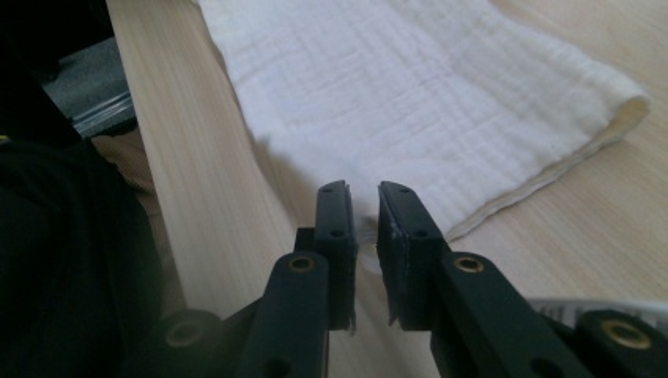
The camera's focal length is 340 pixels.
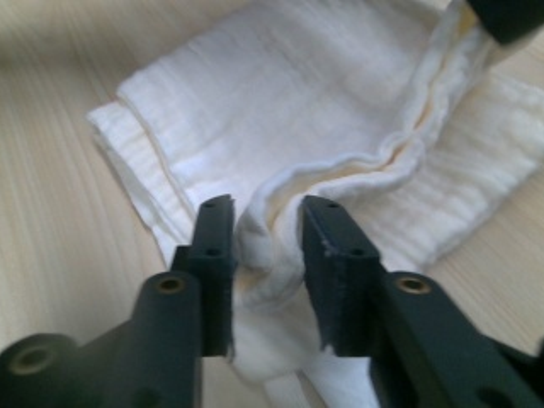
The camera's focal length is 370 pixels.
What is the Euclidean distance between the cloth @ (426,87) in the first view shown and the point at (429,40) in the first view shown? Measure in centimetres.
About 4 centimeters.
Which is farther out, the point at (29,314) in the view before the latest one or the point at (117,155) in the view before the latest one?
The point at (117,155) in the view before the latest one.
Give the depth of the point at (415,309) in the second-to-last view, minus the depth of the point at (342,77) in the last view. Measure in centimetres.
-10 centimeters.
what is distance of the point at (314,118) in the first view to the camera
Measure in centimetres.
About 18 centimeters.
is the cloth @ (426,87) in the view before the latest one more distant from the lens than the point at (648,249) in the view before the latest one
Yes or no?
Yes.
